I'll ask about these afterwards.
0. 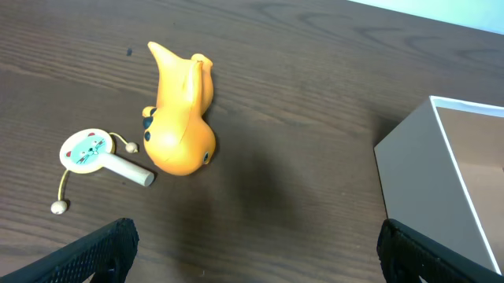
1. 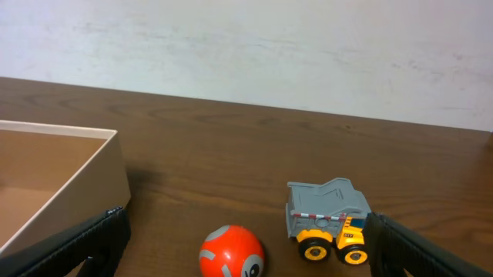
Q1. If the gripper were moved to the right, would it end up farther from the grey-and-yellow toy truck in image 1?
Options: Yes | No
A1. No

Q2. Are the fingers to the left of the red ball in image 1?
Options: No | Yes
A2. No

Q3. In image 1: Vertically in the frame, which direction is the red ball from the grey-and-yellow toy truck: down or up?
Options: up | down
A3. down

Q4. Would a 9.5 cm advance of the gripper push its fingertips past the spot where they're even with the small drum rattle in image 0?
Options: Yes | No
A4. No

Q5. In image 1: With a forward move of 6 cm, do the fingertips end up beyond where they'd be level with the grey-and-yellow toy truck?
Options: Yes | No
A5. No

